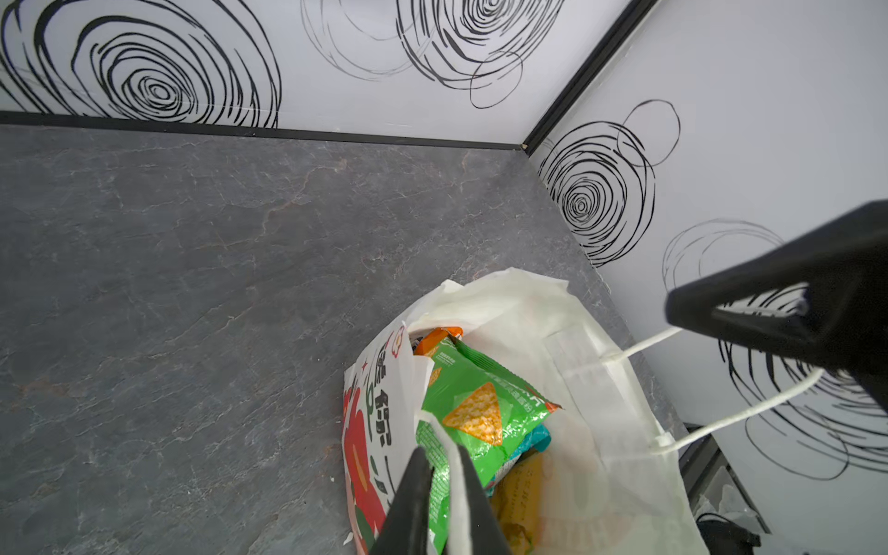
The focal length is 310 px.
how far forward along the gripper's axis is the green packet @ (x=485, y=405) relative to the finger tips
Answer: 3.8 in or so.
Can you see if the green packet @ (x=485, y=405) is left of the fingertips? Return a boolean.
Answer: False
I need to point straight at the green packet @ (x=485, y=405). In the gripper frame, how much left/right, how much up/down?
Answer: You'd move 1.2 in to the right and 3.3 in down.
